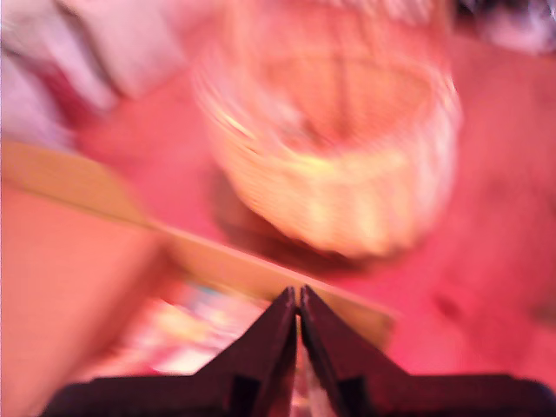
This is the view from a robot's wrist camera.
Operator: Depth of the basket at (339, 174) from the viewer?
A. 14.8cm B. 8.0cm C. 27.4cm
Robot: C.
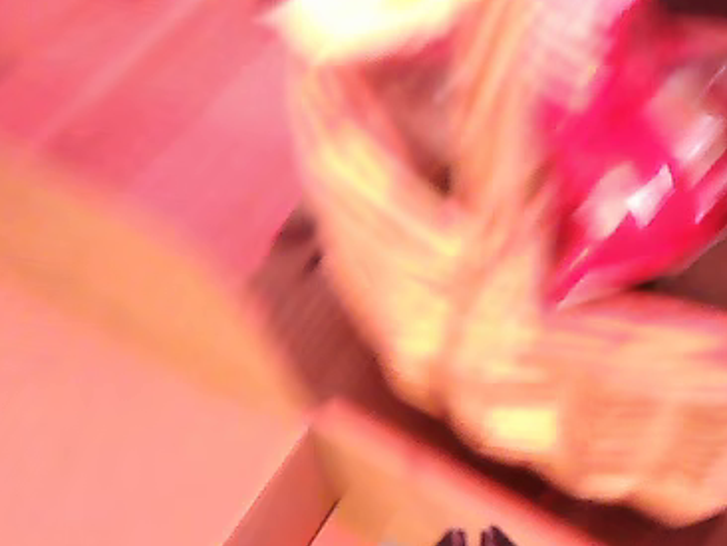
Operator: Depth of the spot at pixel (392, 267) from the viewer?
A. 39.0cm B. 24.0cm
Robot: B.
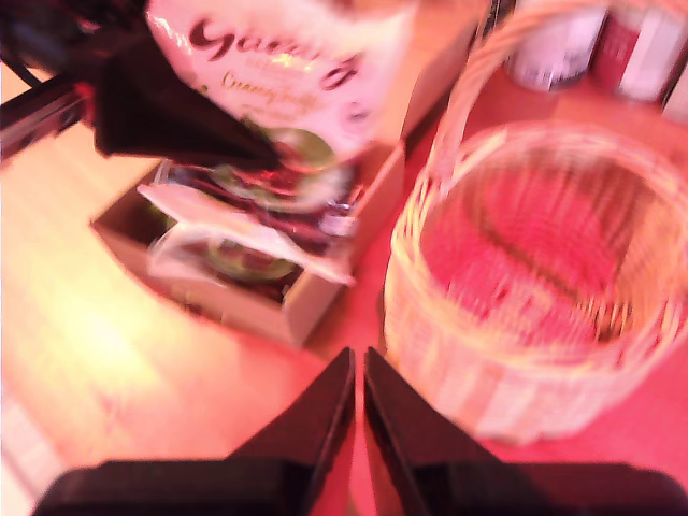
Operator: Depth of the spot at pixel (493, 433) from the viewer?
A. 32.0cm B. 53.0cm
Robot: A.
